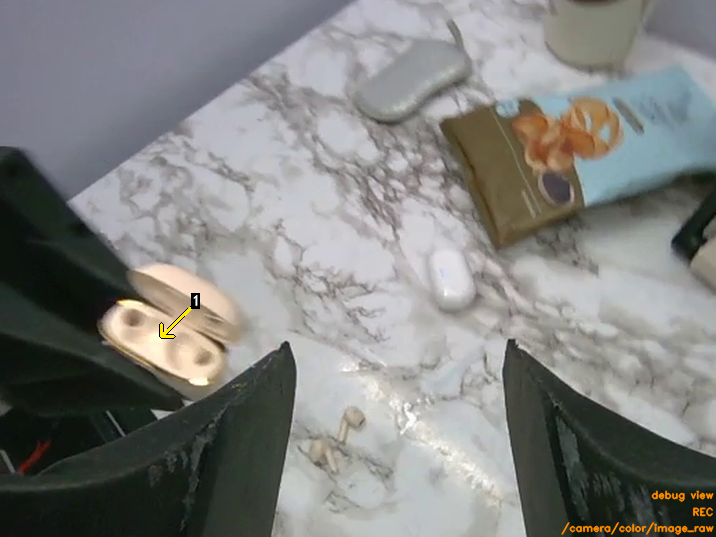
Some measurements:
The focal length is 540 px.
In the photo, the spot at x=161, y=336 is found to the left of the gripper.
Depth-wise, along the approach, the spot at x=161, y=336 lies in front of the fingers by 5.2cm.
